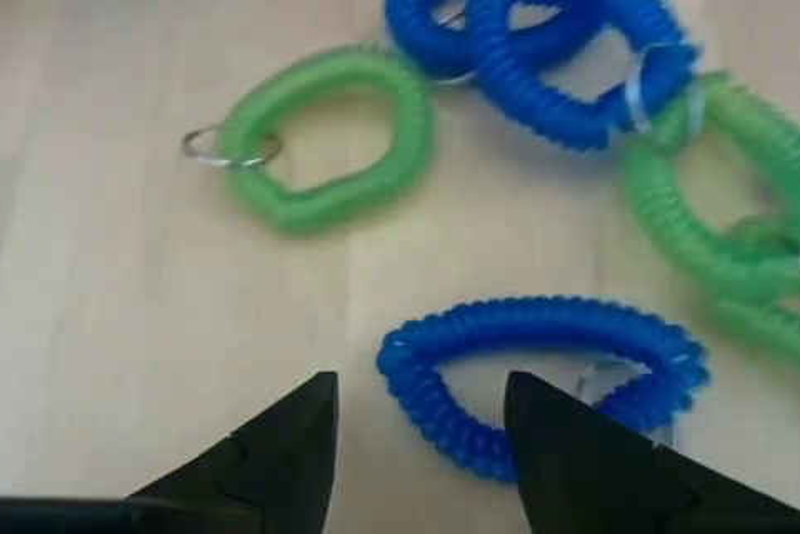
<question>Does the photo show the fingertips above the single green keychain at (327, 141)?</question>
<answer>No</answer>
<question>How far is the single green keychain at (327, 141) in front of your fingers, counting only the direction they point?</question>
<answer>5 cm</answer>
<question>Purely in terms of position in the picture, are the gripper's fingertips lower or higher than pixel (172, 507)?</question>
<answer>Higher</answer>
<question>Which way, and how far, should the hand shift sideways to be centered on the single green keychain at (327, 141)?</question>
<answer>Left: 2 cm</answer>
